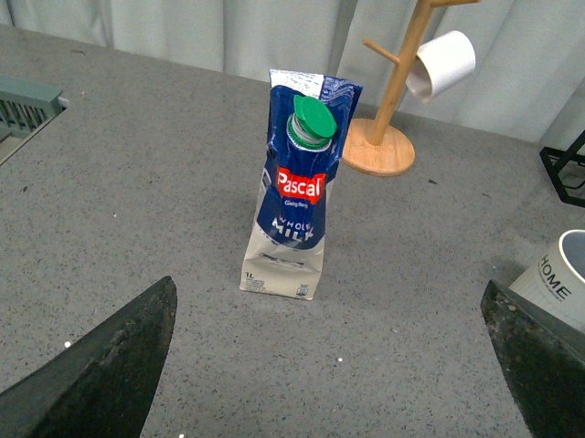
To line the gripper up with the cup near (445, 59), it needs to move 18 cm right.
The along-axis distance from the fingertips to the cup near (445, 59) works out to 41 cm.
From the hand camera's perspective, the cup near (445, 59) is offset from the gripper centerline by 2 cm up.
